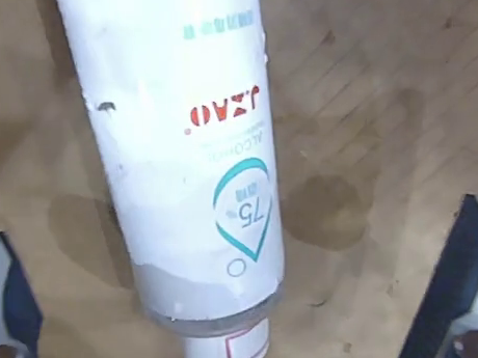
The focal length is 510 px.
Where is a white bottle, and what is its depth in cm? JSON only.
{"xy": [168, 103], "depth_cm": 10.5}
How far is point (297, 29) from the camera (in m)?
0.14
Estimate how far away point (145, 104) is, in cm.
10.5
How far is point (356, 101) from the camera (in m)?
0.15
